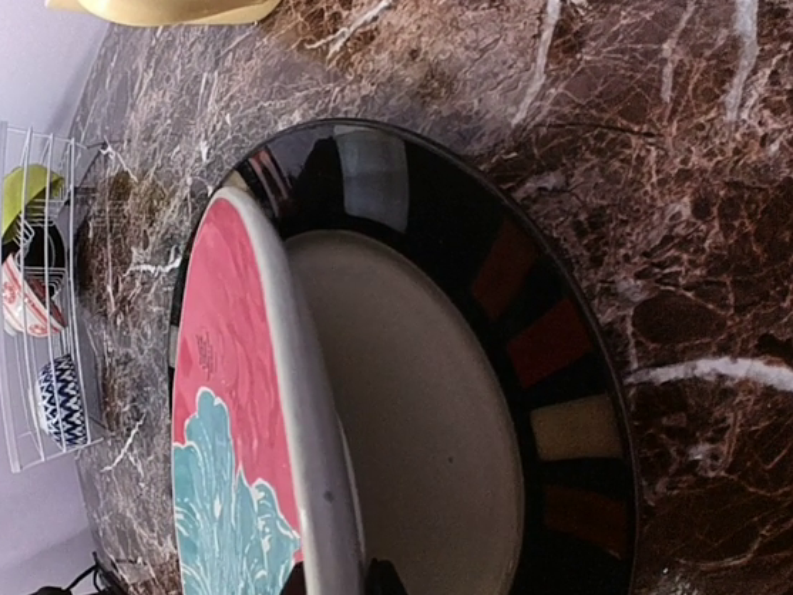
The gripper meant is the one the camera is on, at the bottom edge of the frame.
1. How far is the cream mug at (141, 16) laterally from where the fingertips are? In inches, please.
left: 2.6 in
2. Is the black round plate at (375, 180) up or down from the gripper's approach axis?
up
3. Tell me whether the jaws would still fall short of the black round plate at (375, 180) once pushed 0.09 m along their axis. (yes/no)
no
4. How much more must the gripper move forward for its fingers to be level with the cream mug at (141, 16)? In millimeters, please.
100 mm
